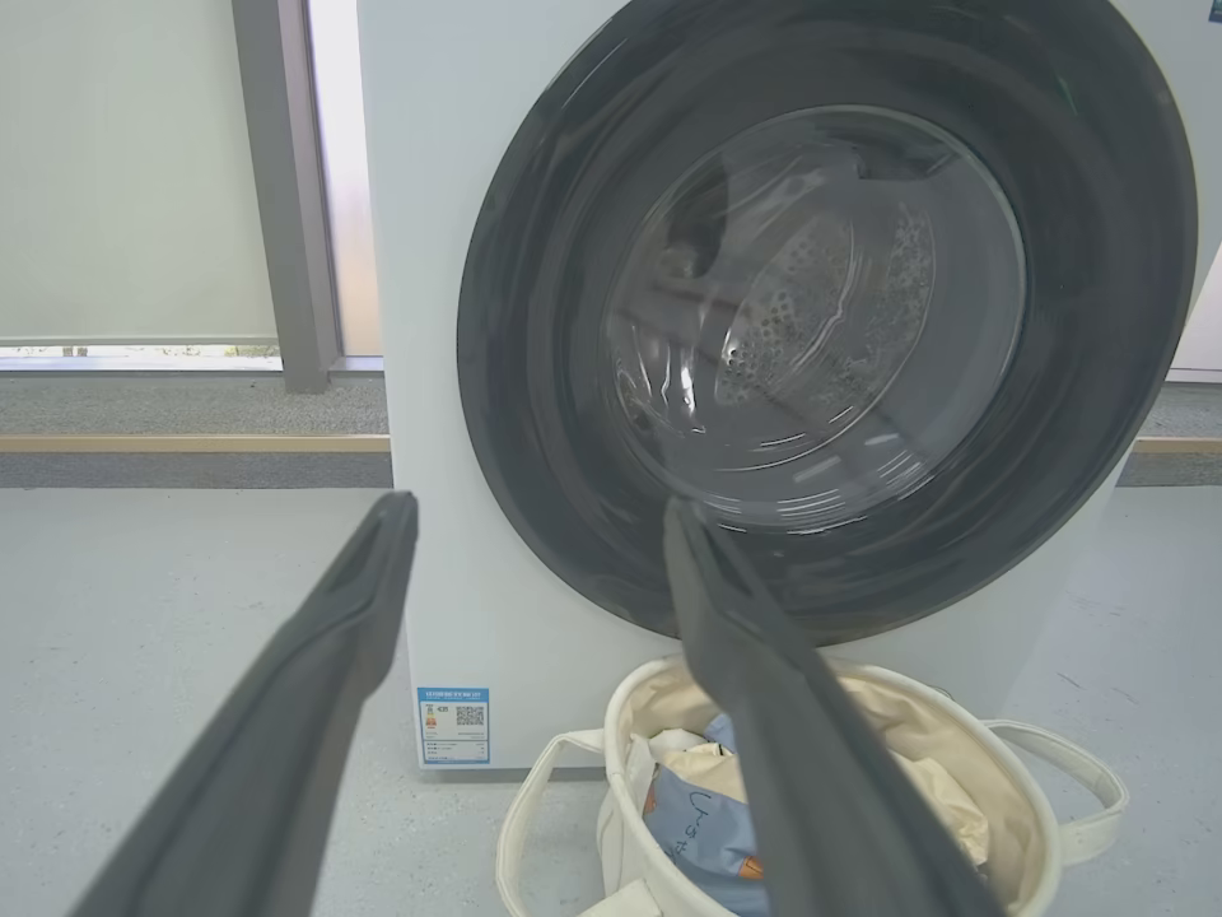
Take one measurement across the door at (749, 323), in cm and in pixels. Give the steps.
Actual size ≈ 46.9 cm
Edge pixels: (458, 323), (1180, 323)
Apparent size = 1180 - 458 = 722 px
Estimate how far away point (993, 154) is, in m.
0.37
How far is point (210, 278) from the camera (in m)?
1.23
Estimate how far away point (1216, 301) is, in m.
1.27
